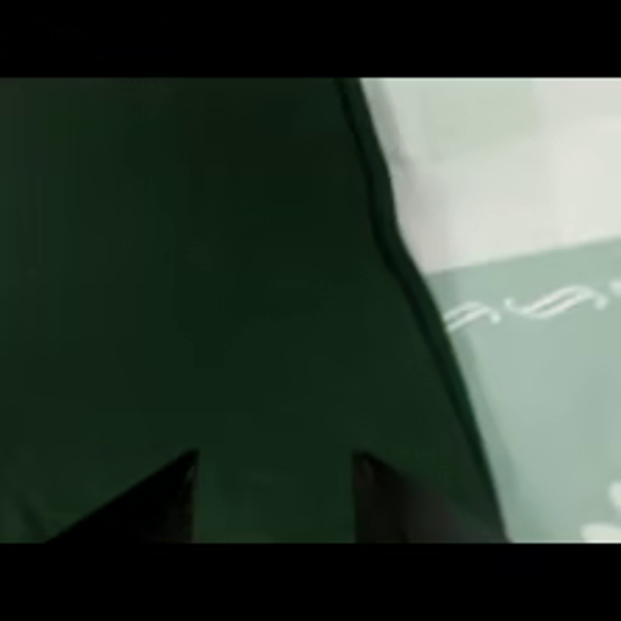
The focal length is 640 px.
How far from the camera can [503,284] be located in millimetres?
234

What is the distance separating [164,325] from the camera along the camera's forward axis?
27.4 cm

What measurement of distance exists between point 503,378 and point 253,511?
0.384 feet

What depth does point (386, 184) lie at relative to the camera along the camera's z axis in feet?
0.804

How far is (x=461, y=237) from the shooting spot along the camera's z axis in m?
0.237

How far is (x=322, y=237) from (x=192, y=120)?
73mm

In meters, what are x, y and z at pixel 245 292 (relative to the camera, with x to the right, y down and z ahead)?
(-0.010, -0.022, 0.264)

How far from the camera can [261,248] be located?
0.260 metres

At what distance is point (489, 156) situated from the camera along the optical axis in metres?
0.226

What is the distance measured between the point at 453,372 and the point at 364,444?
0.046 meters

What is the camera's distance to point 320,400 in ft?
0.857

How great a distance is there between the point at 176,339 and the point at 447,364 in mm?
113

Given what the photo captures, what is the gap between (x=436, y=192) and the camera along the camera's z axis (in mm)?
238

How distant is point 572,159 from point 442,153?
4.4 centimetres

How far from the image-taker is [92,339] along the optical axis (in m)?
0.284

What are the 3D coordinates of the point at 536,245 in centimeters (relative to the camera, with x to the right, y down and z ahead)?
(9.5, -3.5, 22.6)

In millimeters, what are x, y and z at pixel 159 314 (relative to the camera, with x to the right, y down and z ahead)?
(-48, -13, 274)

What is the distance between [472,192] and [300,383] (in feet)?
0.325
